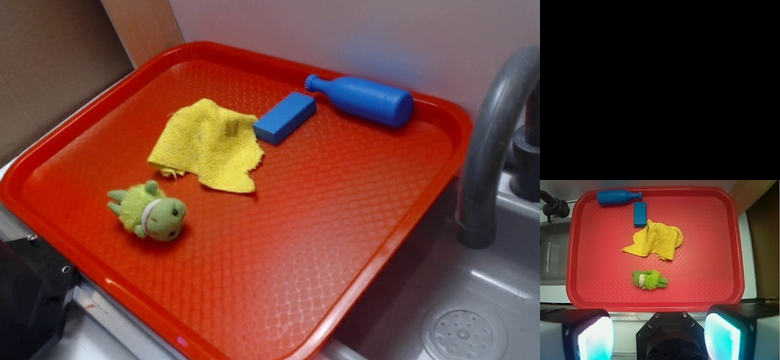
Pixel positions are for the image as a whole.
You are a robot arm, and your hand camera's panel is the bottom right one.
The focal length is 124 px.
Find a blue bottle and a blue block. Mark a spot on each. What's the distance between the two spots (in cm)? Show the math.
Blue bottle: at (617, 196), depth ~ 30.2 cm
Blue block: at (640, 213), depth ~ 30.6 cm
Gap in the image plane ~ 7.3 cm
Depth gap = 30.6 - 30.2 = 0.4 cm
Distance = sqrt(gap in the image plane**2 + depth gap**2) = sqrt(7.3**2 + 0.4**2) = 7.3 cm
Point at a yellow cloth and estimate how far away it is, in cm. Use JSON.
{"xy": [657, 240], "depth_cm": 28.9}
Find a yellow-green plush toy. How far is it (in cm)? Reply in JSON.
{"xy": [649, 280], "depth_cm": 28.2}
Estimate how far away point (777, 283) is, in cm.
24.1
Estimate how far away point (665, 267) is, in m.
0.30
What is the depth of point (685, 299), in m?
0.29
